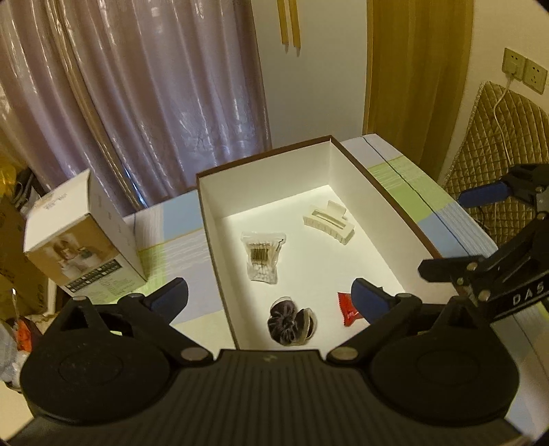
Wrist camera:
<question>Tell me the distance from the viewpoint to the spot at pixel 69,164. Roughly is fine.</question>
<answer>The spot at pixel 69,164 lies at roughly 100 centimetres from the camera.</answer>
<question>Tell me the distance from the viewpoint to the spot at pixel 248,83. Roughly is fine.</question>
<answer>The spot at pixel 248,83 lies at roughly 119 centimetres from the camera.</answer>
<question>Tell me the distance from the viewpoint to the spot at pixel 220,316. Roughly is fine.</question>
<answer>The spot at pixel 220,316 lies at roughly 35 centimetres from the camera.</answer>
